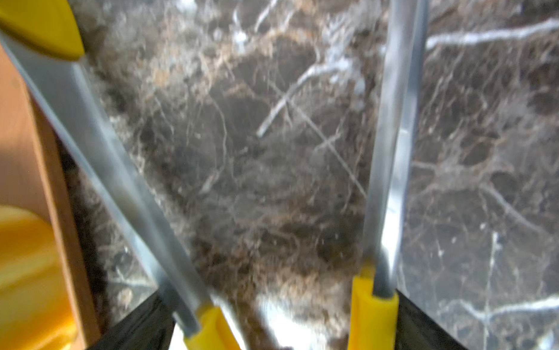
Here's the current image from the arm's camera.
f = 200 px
Say the depth of the point at <350, 225>.
0.097 meters
What's the camera depth reading for the point at <86, 206>?
0.104 meters
Please determine how far apart the point at <337, 144> and the point at <168, 190> are.
0.087 meters
